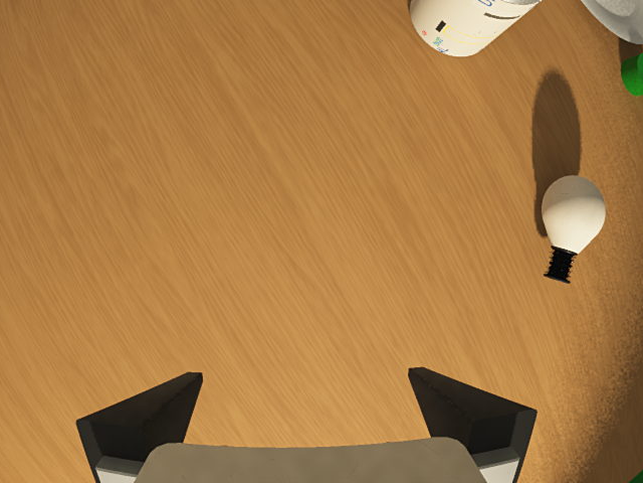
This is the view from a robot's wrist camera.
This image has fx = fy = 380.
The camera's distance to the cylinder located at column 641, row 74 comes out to 26 cm.
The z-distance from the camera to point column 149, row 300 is 30 cm.
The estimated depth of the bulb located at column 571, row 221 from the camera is 25 cm.
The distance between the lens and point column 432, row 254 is 30 cm.
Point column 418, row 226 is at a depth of 30 cm.
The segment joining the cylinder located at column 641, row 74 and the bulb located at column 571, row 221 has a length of 19 cm.
